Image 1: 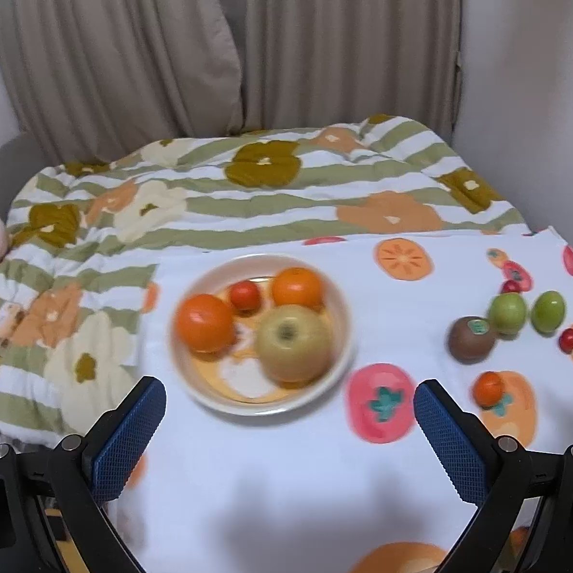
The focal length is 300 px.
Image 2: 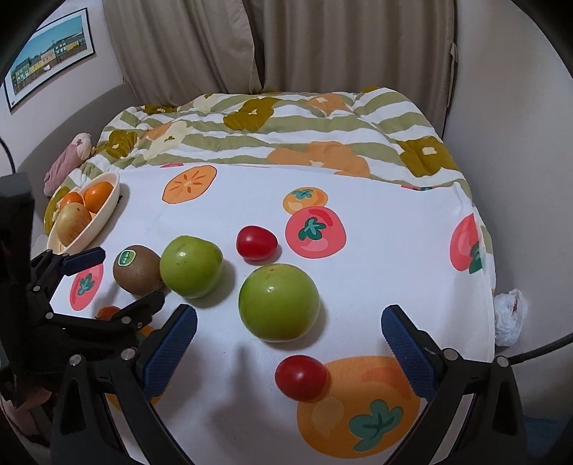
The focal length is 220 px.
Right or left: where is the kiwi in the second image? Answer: Left
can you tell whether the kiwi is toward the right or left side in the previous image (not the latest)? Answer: Right
